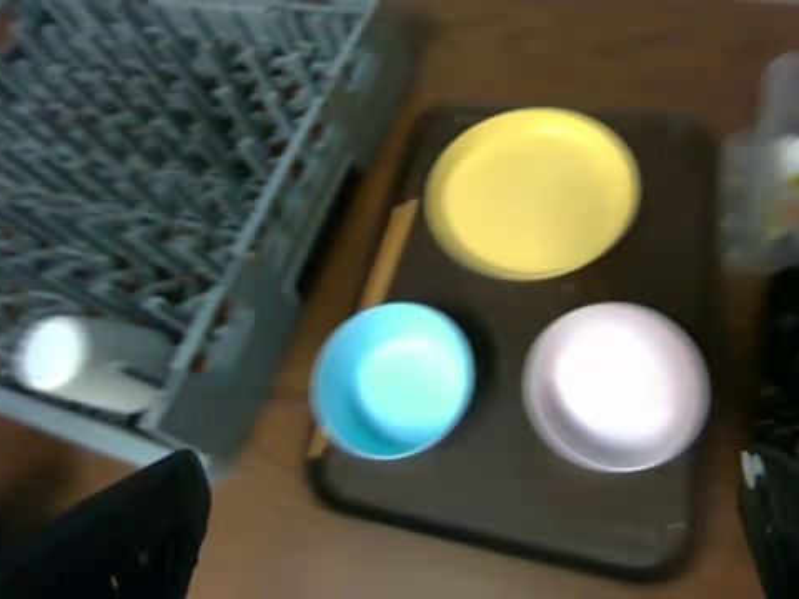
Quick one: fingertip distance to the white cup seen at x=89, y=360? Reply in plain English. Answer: About 16 in from the white cup seen at x=89, y=360.
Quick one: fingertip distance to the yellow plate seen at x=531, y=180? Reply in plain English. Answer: About 17 in from the yellow plate seen at x=531, y=180.
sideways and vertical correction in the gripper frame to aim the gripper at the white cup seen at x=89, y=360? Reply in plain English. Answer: The sideways and vertical offset from the gripper's axis to the white cup seen at x=89, y=360 is 11 in to the left and 5 in down.
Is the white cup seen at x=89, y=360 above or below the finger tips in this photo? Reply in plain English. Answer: The white cup seen at x=89, y=360 appears above the finger tips in the photo.
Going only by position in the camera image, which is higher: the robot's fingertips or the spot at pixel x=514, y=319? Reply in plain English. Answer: In the camera image, the spot at pixel x=514, y=319 appears higher than the robot's fingertips.
